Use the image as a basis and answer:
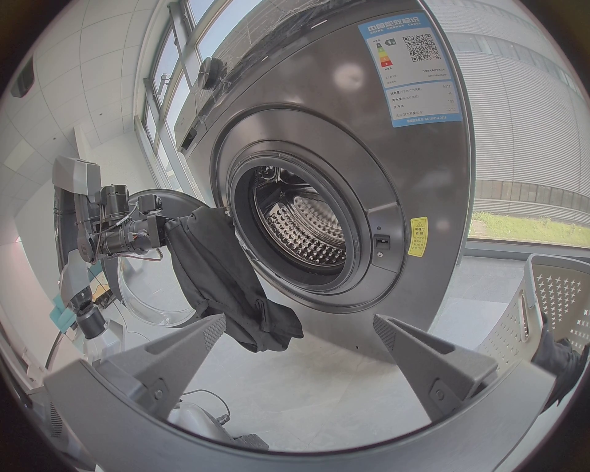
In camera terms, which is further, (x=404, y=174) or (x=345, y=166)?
(x=345, y=166)

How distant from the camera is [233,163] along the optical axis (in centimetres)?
28.6

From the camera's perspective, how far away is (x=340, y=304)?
0.336 metres

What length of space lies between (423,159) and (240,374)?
781mm

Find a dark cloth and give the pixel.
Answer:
(556, 359)

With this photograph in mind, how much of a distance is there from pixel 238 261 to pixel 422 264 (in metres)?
0.269

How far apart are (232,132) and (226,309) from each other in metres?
0.302

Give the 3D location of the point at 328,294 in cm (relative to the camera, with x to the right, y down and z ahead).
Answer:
(7.4, 13.4, 34.7)

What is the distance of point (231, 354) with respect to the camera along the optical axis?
22.21 inches

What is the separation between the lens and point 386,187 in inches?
6.12

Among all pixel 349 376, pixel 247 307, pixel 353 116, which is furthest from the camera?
pixel 349 376

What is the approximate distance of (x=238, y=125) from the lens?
0.717 ft

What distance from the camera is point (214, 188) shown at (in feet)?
1.238

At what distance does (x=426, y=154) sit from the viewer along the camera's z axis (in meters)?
0.111

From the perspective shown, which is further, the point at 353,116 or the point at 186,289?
the point at 186,289

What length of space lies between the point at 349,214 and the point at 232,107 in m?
0.241

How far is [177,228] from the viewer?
214 mm

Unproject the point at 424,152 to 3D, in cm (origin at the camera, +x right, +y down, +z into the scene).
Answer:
(11.8, -7.6, 11.2)
